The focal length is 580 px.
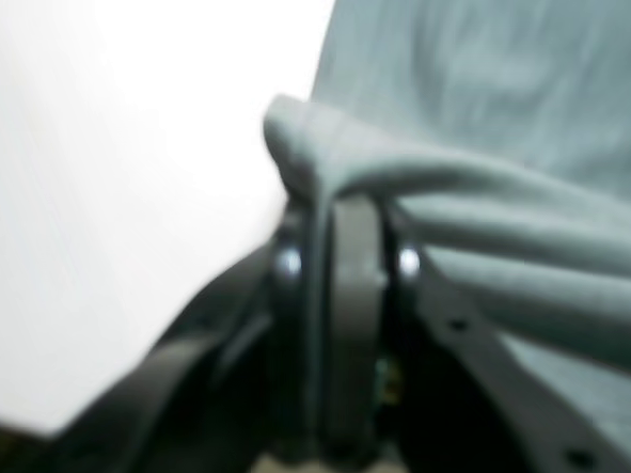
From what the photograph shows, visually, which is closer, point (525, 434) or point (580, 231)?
point (525, 434)

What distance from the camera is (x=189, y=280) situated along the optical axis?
218 millimetres

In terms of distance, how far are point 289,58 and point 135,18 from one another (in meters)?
0.06

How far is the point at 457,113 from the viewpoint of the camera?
0.19 meters

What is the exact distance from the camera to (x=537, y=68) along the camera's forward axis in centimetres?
18.8

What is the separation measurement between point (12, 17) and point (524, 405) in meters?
0.25

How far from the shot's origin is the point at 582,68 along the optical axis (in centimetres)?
18.6

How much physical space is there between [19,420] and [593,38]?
24.5 cm

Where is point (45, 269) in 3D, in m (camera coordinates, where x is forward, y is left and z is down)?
(0.225, 0.103, 0.013)

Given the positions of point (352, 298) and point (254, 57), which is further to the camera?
point (254, 57)

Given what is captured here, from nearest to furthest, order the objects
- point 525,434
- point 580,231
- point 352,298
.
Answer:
point 525,434
point 352,298
point 580,231

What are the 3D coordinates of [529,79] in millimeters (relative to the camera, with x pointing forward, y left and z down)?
(188, -69, -50)

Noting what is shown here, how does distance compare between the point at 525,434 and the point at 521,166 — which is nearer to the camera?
the point at 525,434

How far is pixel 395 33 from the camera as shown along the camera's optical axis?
19.7cm

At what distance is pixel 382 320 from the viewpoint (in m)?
0.10

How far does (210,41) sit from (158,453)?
0.19 m

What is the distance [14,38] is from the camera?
0.780 feet

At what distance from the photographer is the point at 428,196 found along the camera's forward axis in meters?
0.18

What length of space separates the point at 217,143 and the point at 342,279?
0.454 ft

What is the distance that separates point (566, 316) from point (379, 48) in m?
0.10

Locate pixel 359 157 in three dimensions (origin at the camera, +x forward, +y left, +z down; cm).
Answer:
(17.5, -1.3, -2.3)

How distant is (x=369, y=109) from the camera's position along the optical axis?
0.19 metres

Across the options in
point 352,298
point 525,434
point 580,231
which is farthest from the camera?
point 580,231
